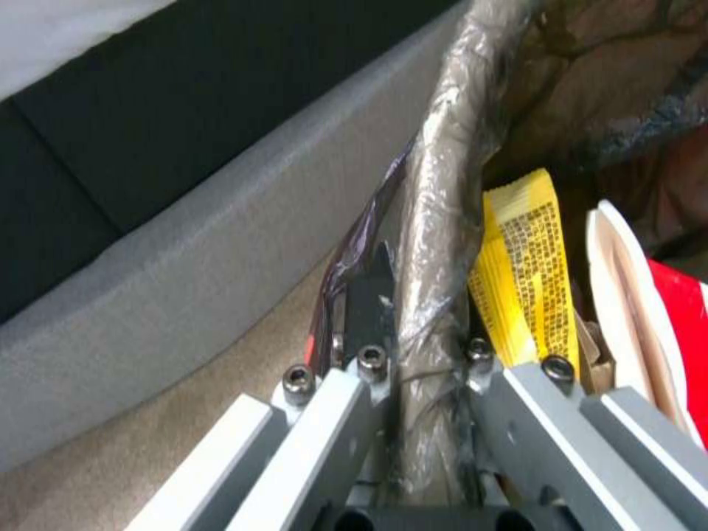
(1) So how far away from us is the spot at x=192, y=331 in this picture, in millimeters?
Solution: ~422 millimeters.
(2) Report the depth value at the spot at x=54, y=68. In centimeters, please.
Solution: ~24.0 centimeters.
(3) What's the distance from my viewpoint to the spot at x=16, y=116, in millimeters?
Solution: ~247 millimeters.
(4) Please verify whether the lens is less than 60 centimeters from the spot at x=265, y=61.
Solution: Yes.
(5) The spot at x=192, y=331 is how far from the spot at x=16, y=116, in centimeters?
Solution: ~22.6 centimeters.
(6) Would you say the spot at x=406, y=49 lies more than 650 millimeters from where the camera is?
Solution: No.
